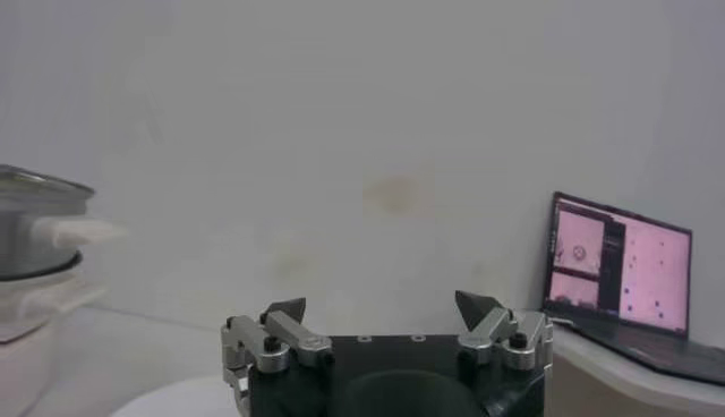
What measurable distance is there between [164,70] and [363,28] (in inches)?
14.94

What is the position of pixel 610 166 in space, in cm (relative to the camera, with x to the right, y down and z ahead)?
(55.7, -11.2, 84.3)

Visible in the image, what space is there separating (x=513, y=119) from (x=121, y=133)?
765 millimetres

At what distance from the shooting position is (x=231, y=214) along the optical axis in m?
0.683

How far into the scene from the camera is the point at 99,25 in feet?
2.145

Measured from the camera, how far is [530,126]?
0.802 metres

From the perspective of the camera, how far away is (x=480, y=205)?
778 millimetres

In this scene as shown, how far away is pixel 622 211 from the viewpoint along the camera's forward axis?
84.2cm

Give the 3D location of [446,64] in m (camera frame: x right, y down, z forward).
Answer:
(0.167, -0.310, 0.763)

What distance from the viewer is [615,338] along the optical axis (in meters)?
0.626

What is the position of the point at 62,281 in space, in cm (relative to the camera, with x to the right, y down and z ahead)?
(-27.8, 6.1, 33.9)

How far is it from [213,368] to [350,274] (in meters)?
0.290

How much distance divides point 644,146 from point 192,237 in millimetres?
1001

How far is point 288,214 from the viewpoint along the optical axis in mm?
702

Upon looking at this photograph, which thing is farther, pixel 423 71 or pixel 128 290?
pixel 423 71

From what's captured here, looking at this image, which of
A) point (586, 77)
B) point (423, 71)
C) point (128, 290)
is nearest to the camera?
point (128, 290)

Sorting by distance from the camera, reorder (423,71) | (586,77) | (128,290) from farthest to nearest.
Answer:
(586,77) → (423,71) → (128,290)

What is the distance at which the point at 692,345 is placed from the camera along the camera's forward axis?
29.62 inches

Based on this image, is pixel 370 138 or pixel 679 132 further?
pixel 679 132

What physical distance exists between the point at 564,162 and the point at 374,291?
19.93 inches

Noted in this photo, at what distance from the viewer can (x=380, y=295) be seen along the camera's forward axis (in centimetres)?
73.5

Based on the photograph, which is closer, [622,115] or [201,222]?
[201,222]

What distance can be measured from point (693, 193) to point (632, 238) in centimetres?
22.1
